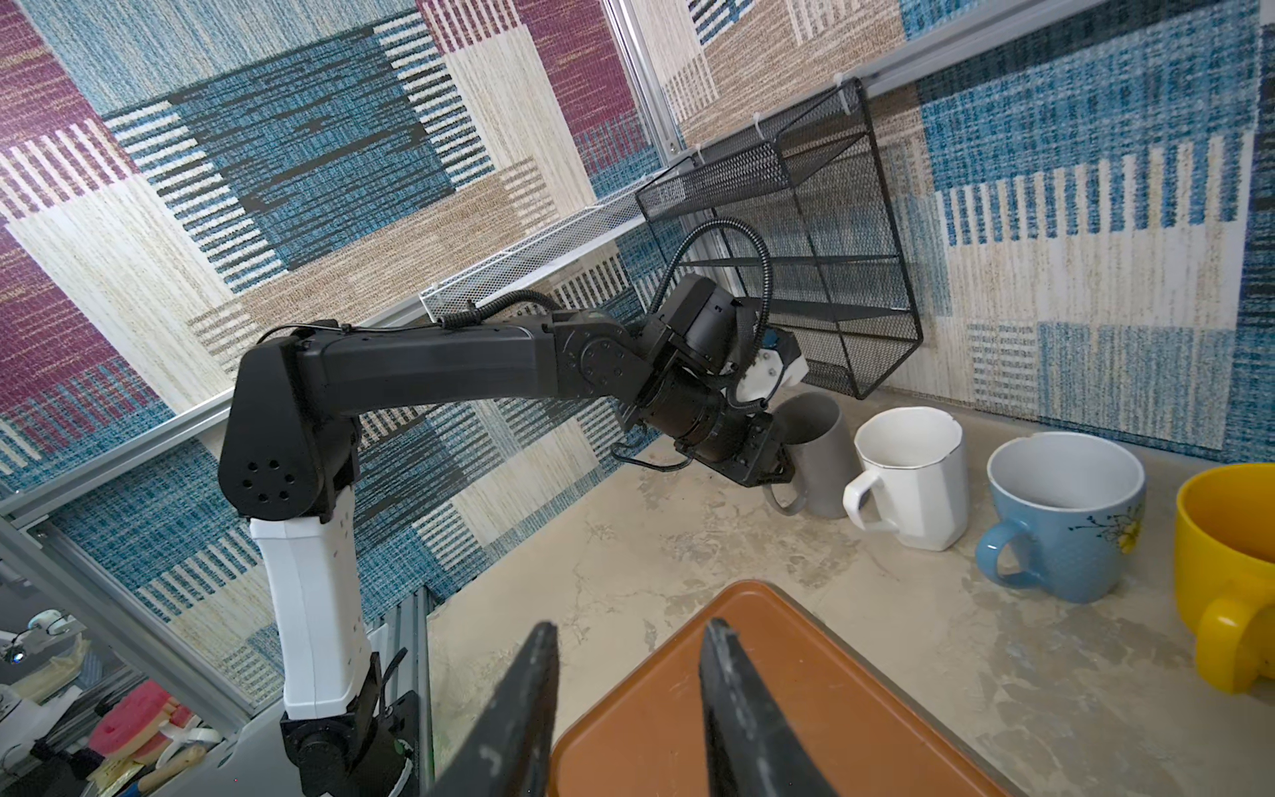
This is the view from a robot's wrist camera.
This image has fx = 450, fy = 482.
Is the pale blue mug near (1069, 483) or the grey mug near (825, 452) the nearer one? the pale blue mug
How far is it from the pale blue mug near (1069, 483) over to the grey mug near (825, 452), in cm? 18.1 centimeters
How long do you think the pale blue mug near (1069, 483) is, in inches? 4.6 inches
